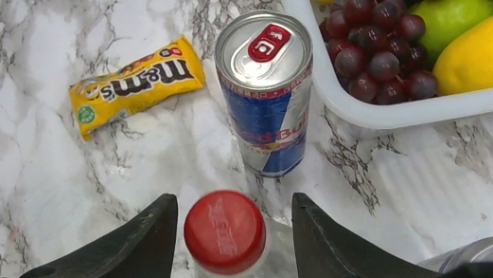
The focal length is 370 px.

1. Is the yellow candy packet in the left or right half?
left
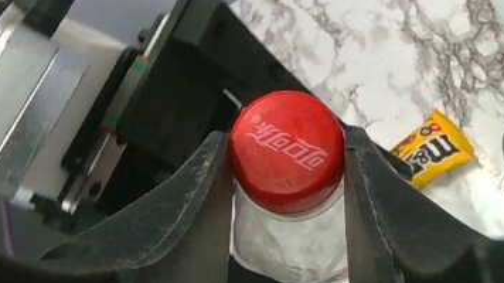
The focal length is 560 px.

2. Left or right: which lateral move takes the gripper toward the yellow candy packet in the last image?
right
